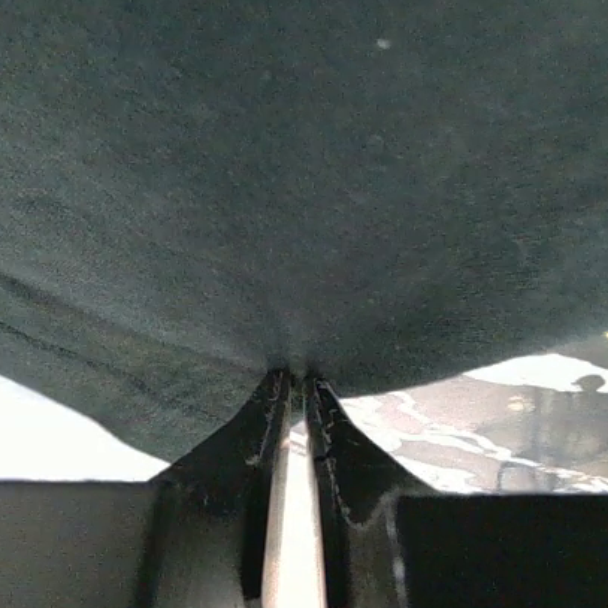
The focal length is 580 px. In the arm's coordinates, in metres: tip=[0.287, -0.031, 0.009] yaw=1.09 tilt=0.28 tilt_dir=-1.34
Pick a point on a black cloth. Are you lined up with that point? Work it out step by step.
Black cloth: pixel (160, 174)
Spot straight below the gripper: (296, 388)
Offset right in the image ≈ -0.024 m
Offset up in the image ≈ 0.068 m
Image right, in the arm's axes = (cos(yaw), sin(yaw)) = (cos(1.09), sin(1.09)) = (0.462, 0.887)
Image up, in the arm's axes = (-sin(yaw), cos(yaw)) = (-0.887, 0.462)
Move = offset right · image right + offset up · image up = -0.024 · (0.462, 0.887) + 0.068 · (-0.887, 0.462) = (-0.071, 0.010) m
New position = tip + move = (0.287, -0.031) + (-0.071, 0.010) = (0.216, -0.021) m
Length of the move = √((-0.071)² + 0.010²) = 0.072 m
Lined up (within 0.02 m)? 0.072 ≥ 0.02, so no
